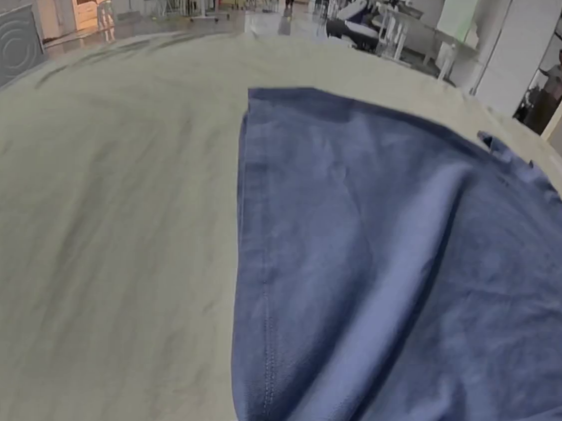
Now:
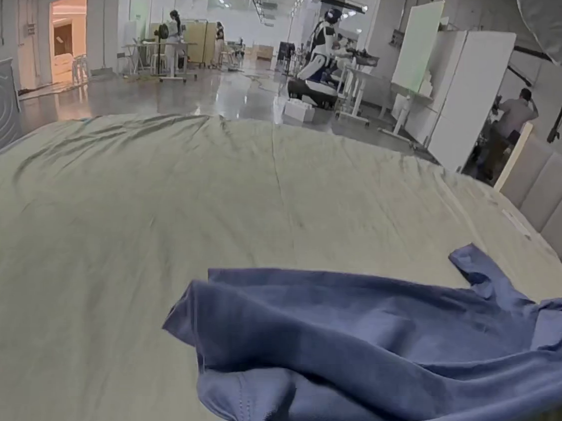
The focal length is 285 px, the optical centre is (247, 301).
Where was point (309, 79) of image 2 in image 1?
[349, 19]
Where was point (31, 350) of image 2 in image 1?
[25, 207]
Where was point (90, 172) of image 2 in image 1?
[114, 71]
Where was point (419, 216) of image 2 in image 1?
[466, 129]
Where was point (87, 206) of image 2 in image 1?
[108, 92]
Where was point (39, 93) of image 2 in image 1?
[64, 40]
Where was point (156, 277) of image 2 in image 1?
[174, 134]
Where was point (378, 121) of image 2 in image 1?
[421, 67]
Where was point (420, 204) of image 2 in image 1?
[467, 121]
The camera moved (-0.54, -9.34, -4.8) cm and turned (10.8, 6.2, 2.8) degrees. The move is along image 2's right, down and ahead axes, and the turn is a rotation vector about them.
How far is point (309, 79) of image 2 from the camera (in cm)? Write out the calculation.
Match in image 1: (349, 19)
Lens distortion: too large to triangulate
Depth ≈ 314.8 cm
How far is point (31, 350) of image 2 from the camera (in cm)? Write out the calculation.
Match in image 1: (25, 207)
Lens distortion: too large to triangulate
Depth ≈ 24.3 cm
